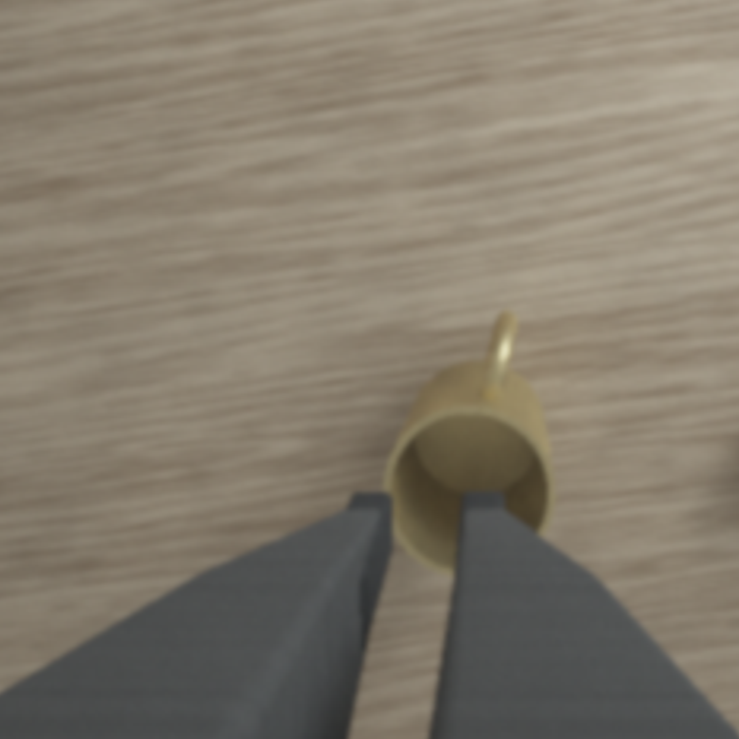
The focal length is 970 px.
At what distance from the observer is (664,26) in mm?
481

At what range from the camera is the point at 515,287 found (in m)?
0.519

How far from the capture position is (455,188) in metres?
0.514

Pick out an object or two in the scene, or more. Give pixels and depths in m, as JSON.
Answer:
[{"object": "mug", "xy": [470, 451], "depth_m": 0.535}]

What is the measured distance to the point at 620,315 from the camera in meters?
0.514

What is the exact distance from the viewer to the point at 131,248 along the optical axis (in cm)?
54.5

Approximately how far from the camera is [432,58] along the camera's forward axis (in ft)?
1.647

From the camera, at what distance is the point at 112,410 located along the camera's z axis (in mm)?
563

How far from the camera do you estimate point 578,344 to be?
520 millimetres
